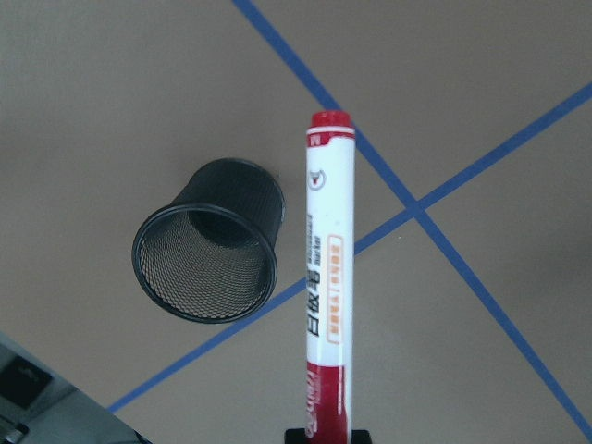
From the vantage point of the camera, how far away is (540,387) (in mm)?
422

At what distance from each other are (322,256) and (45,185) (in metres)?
0.328

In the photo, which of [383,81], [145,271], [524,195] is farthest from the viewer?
[524,195]

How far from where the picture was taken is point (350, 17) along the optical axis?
0.950 ft

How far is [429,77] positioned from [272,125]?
118 millimetres

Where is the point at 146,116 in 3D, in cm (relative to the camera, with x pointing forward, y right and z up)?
(33.1, -11.5, 8.3)

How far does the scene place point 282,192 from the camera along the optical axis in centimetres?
35.0

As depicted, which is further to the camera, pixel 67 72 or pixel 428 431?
pixel 428 431

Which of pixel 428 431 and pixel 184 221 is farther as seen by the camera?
pixel 428 431

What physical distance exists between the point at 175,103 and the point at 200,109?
0.063 feet

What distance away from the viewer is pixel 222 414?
1.552 ft

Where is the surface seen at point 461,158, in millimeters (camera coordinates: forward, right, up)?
(326, 125, 50)

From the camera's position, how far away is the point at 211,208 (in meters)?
0.248

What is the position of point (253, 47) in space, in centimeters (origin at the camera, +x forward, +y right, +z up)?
(30.3, -3.0, 12.4)

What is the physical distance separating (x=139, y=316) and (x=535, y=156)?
37.5 cm

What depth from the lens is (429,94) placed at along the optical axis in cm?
30.8

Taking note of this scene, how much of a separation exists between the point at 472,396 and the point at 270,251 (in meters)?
0.306

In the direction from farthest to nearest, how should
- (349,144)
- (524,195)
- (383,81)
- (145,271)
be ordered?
1. (524,195)
2. (383,81)
3. (145,271)
4. (349,144)

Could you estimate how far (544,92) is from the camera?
11.84 inches

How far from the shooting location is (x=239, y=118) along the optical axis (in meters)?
0.326

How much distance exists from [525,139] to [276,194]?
190mm

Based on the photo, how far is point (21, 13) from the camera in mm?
305

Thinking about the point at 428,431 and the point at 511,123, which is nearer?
the point at 511,123
